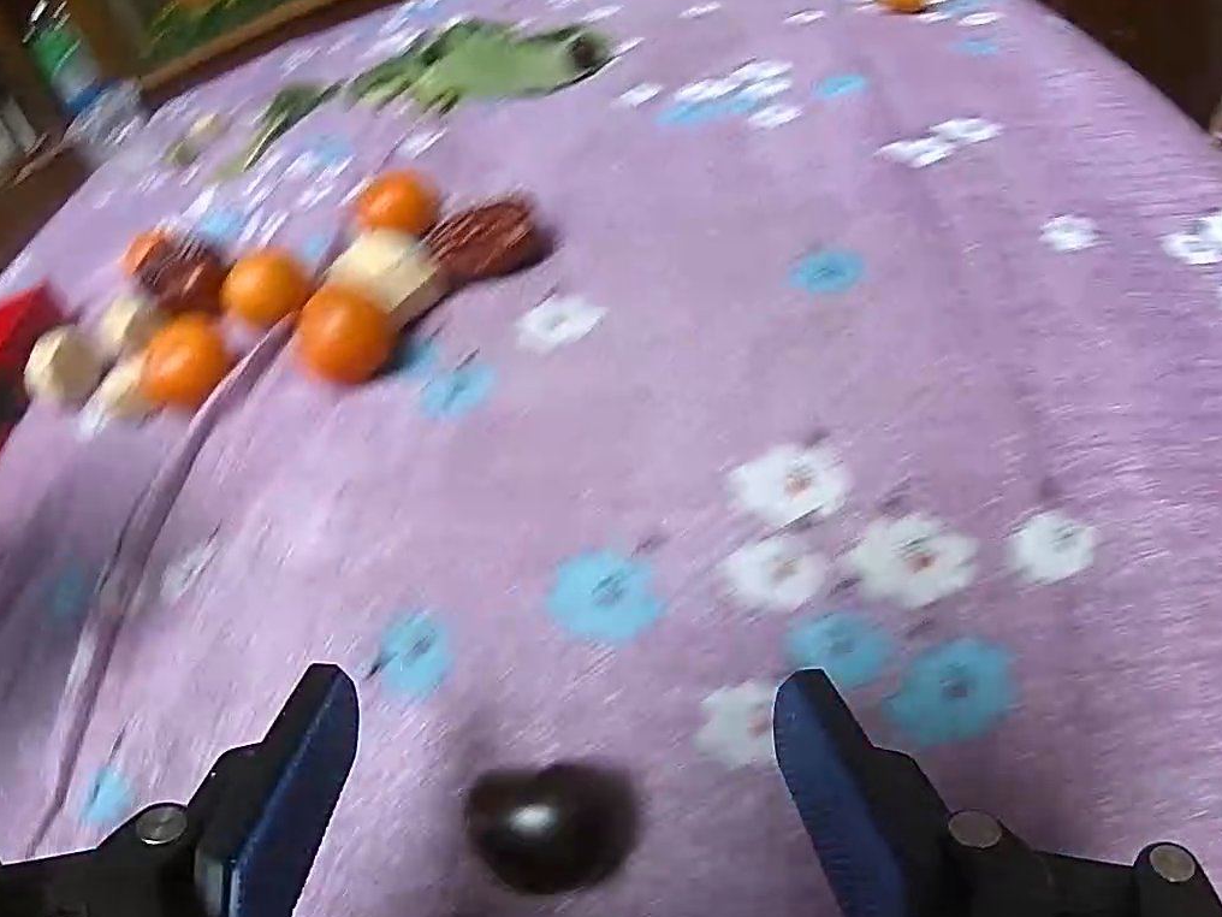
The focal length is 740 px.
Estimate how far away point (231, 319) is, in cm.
30.2
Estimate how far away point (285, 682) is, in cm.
17.2
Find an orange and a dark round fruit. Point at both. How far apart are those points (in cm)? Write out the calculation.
Orange: at (343, 339), depth: about 22.7 cm
Dark round fruit: at (557, 828), depth: about 12.0 cm
Offset in the image plane: about 12.7 cm
Depth offset = 22.7 - 12.0 = 10.7 cm
Straight-line distance = sqrt(offset in the image plane^2 + depth offset^2) = sqrt(12.7^2 + 10.7^2) = 16.6 cm
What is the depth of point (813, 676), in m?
0.10
